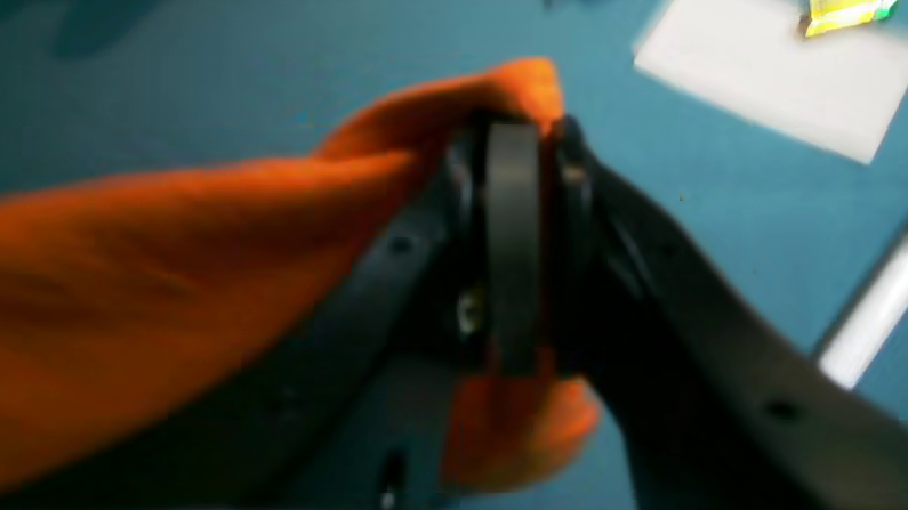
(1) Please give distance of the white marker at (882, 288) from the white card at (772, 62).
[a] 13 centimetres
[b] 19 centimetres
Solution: [a]
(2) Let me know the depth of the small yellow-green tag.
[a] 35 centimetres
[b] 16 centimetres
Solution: [a]
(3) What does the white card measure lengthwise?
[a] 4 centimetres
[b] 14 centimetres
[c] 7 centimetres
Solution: [b]
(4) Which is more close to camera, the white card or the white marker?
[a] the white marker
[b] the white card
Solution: [a]
